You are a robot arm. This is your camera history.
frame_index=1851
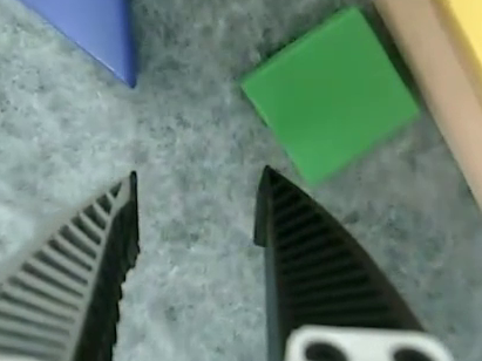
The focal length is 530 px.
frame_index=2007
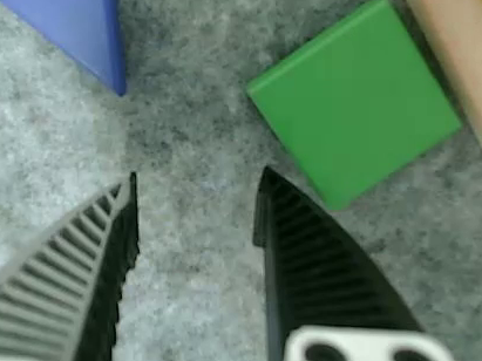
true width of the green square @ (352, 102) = 3.6 cm.
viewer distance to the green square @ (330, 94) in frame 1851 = 14.0 cm.
